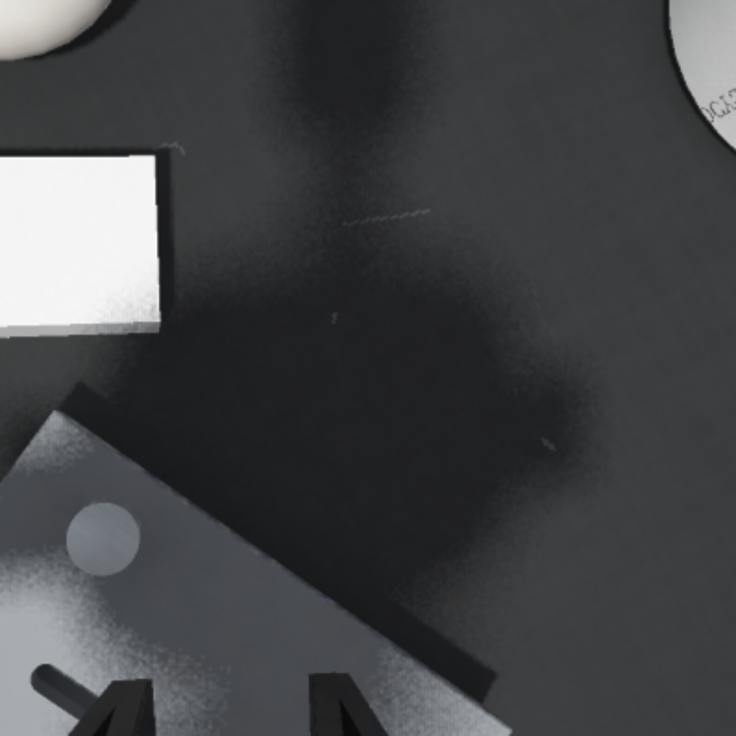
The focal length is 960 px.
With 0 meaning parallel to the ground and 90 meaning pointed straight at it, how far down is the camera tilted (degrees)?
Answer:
77 degrees
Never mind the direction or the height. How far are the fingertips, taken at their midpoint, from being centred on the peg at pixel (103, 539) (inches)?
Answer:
1.1 inches
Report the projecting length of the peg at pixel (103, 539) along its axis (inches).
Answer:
0.6 inches
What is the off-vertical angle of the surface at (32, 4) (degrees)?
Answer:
23 degrees
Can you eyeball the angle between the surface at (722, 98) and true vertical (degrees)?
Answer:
0 degrees
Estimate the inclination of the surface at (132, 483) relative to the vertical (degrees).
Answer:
90 degrees
